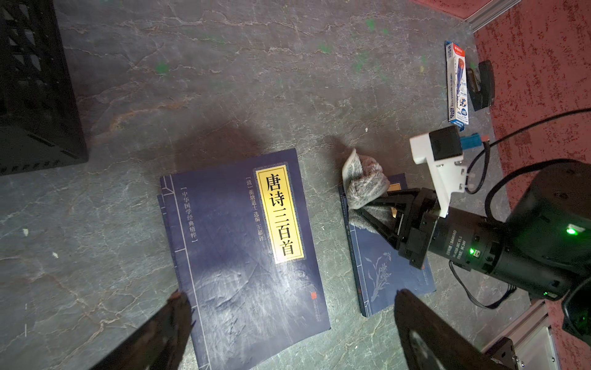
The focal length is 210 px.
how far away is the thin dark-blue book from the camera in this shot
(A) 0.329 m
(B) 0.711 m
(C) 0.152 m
A
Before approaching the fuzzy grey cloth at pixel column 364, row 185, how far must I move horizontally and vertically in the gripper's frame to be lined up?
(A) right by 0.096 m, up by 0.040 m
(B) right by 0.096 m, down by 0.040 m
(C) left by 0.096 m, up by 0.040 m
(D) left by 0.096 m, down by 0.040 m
B
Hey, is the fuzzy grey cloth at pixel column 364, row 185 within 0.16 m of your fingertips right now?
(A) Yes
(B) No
B
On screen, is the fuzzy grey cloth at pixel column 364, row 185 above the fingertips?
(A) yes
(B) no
A
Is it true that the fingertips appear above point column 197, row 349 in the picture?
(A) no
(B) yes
B
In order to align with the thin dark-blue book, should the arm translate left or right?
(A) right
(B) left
A
